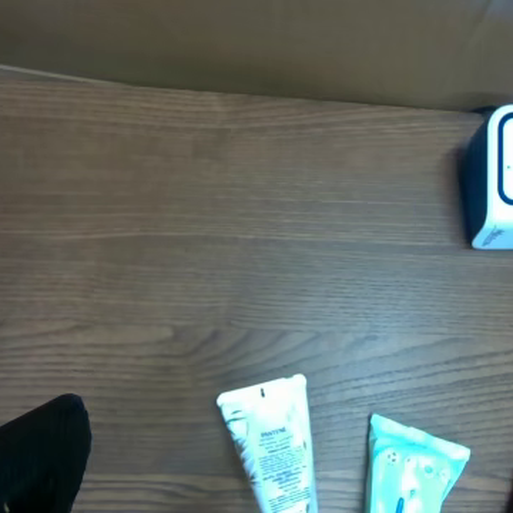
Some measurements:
Distance of the teal packet at (418, 462) from the gripper fingertips? [centimeters] Leave out the unit.
Answer: 33.3
I need to center on the tube at (262, 408). Shift left or right?
Answer: left
Distance of the tube at (262, 408) from the lens? [centimeters] Leave out the unit.
Answer: 38.4
